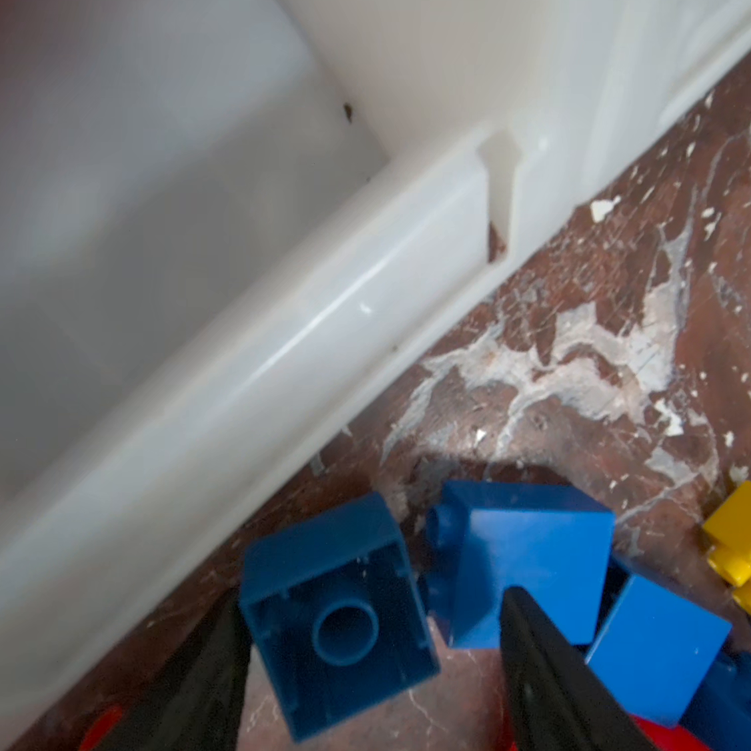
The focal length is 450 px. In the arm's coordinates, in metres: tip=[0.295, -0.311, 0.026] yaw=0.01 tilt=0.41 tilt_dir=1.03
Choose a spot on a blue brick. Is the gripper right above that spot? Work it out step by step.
Blue brick: at (338, 623)
Spot straight below the gripper: (372, 616)
Offset right in the picture ≈ -0.008 m
Offset up in the picture ≈ 0.001 m
Picture right, in the arm's axes = (cos(yaw), sin(yaw)) = (cos(0.01), sin(0.01)) = (1.000, 0.010)
Picture up, in the arm's axes = (-sin(yaw), cos(yaw)) = (-0.010, 1.000)
Move = offset right × picture right + offset up × picture up = -0.008 × (1.000, 0.010) + 0.001 × (-0.010, 1.000) = (-0.008, 0.001) m
Target = tip + move = (0.295, -0.311) + (-0.008, 0.001) = (0.287, -0.310) m
Distance to move = √((-0.008)² + 0.001²) = 0.008 m
Lined up (within 0.02 m)? 0.008 < 0.02, so yes
